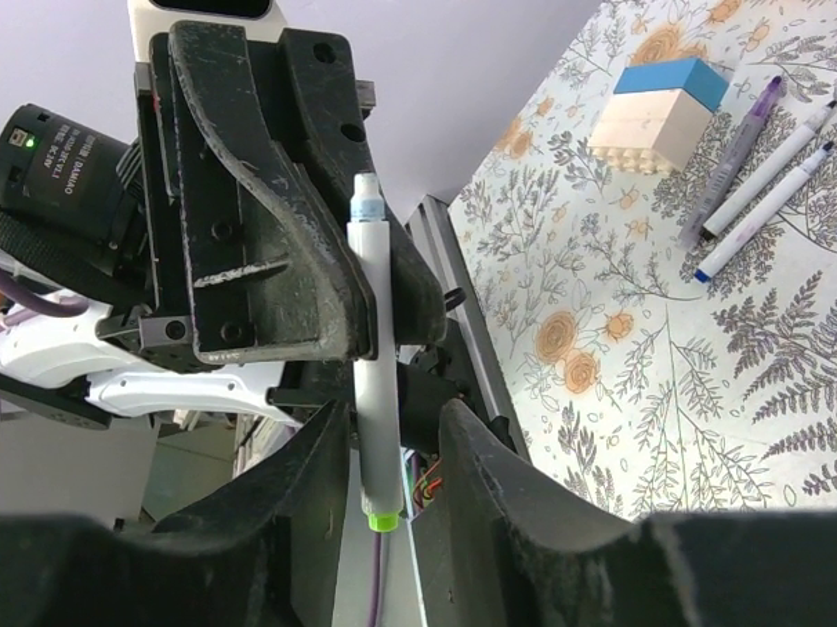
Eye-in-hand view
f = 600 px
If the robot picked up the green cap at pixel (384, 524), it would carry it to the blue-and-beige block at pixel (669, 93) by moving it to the right in the frame.
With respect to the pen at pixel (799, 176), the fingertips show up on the left side of the frame.
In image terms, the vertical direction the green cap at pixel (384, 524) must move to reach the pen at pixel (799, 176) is up.
